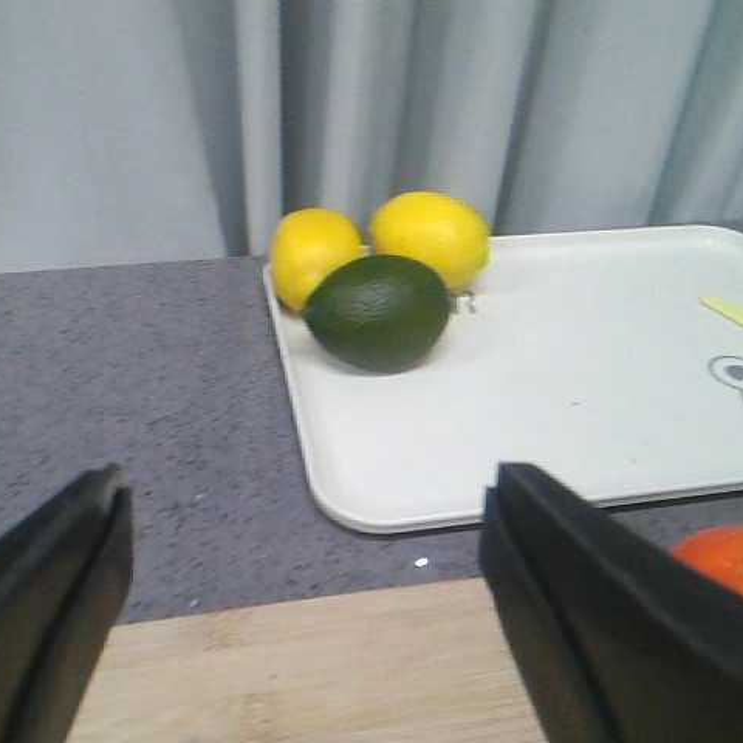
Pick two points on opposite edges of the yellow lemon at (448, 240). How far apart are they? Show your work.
Actual span ≈ 8.0 cm
Edges: (381, 207), (486, 260)
Apparent span = √((486 − 381)² + (260 − 207)²) = 118 px
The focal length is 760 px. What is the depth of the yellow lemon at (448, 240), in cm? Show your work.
Depth = focal length × actual span ÷ apparent span = 760 × 8.0 ÷ 118 = 51.5 cm
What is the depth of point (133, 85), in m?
0.494
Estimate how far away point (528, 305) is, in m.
0.522
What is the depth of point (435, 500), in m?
0.368
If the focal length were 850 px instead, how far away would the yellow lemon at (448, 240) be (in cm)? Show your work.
Depth = focal length × actual span ÷ apparent span = 850 × 8.0 ÷ 118 = 57.6 cm
